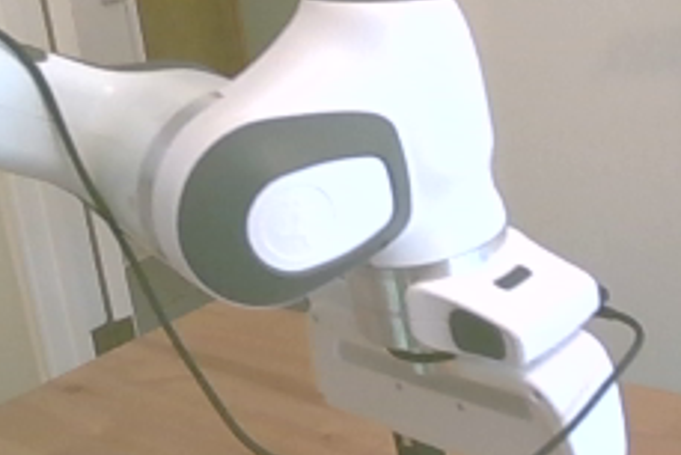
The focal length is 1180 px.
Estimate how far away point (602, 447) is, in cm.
56.4
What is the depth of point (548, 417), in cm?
56.3
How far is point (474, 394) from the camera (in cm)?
60.0
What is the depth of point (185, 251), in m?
0.501
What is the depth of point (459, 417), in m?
0.613
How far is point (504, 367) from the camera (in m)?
0.559
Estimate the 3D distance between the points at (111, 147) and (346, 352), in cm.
18.5
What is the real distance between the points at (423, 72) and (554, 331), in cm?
13.4
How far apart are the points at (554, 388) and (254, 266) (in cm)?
15.3
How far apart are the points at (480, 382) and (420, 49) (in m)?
0.175
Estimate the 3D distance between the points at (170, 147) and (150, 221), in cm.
3.7
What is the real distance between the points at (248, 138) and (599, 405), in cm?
21.2
